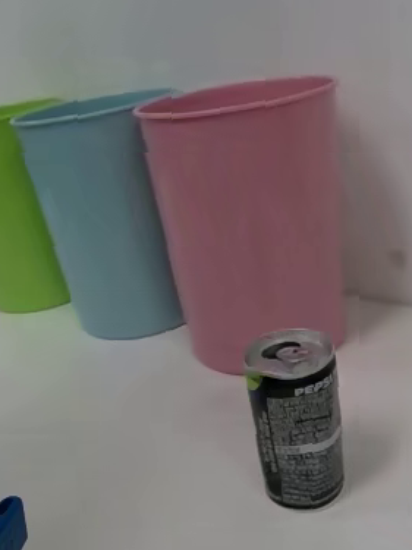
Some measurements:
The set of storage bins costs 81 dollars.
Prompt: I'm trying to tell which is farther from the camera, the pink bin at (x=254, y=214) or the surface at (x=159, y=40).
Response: the surface at (x=159, y=40)

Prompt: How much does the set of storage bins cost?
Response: 81 dollars

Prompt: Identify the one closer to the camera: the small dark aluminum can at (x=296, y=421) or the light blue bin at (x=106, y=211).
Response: the small dark aluminum can

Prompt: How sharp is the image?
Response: Somewhat soft and blurry

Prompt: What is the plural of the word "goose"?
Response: The plural of "goose" is "geese".

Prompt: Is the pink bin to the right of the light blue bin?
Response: Yes, it is.

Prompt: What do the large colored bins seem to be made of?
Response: They seem to be made of plastic.

